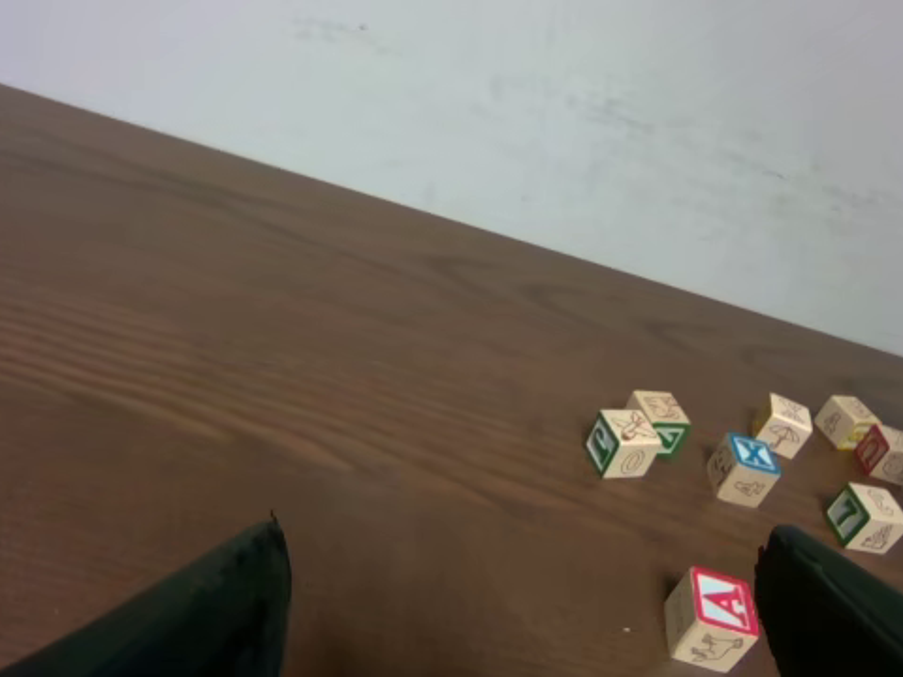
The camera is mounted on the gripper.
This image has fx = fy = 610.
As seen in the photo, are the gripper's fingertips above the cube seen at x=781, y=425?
no

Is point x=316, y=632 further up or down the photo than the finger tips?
down

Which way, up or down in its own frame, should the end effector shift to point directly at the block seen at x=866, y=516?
down

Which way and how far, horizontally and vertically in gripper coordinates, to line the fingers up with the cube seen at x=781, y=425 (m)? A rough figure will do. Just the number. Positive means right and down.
[0.18, 0.17]

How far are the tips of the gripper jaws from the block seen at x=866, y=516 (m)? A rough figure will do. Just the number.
0.35

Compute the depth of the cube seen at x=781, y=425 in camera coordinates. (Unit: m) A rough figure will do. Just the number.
0.42

